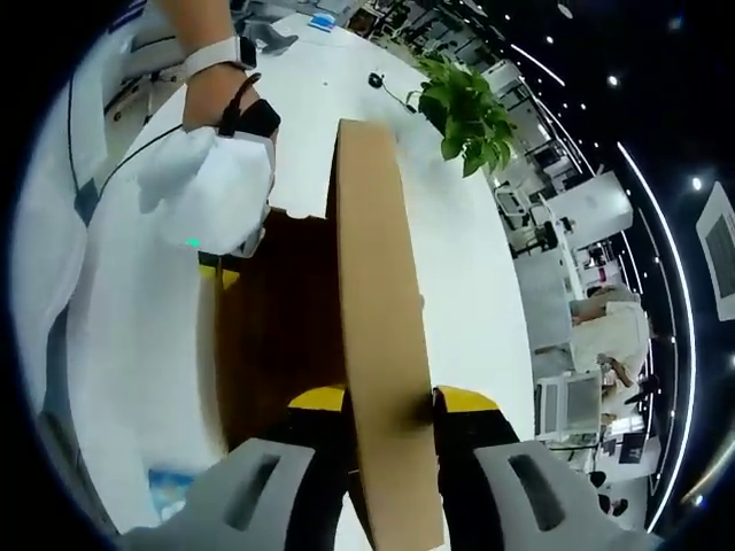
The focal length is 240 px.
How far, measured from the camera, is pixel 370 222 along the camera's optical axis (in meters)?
0.13

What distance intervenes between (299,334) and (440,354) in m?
0.29

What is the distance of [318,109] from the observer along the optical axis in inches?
18.75

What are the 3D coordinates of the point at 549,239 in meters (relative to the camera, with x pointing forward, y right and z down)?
(2.696, 2.253, -0.541)

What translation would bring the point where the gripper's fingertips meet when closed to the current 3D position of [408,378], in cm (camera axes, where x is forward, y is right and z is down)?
(-2.6, 0.0, -1.1)

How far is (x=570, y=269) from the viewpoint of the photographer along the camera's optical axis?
247.3 centimetres

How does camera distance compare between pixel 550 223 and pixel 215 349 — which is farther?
pixel 550 223

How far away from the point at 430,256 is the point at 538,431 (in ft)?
5.86

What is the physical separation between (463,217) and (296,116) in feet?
1.82

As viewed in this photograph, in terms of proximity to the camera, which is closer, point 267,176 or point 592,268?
point 267,176

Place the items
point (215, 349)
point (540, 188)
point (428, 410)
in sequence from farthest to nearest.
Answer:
point (540, 188) → point (215, 349) → point (428, 410)

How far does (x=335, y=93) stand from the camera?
0.54 metres

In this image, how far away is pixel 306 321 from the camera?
31.4cm

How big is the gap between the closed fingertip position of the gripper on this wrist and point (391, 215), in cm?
9.1

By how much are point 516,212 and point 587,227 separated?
11.135 ft

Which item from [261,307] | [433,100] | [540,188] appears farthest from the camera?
[540,188]

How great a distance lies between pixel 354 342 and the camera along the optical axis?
0.343ft

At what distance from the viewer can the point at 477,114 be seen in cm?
45.9

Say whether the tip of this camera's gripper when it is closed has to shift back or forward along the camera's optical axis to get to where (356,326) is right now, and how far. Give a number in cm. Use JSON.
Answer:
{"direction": "back", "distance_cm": 2.0}

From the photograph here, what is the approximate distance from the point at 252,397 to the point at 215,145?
0.27 meters

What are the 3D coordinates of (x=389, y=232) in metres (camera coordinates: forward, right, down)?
(0.127, 0.003, -0.025)

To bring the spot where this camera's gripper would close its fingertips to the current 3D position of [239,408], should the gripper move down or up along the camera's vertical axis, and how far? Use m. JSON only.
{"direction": "down", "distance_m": 0.101}

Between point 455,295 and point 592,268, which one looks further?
point 592,268

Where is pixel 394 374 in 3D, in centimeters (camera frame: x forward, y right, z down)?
(10.1, 0.5, 4.2)

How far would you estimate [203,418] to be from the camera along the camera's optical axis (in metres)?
0.19

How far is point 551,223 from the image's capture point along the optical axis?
2670mm

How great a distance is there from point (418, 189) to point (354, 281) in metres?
0.55
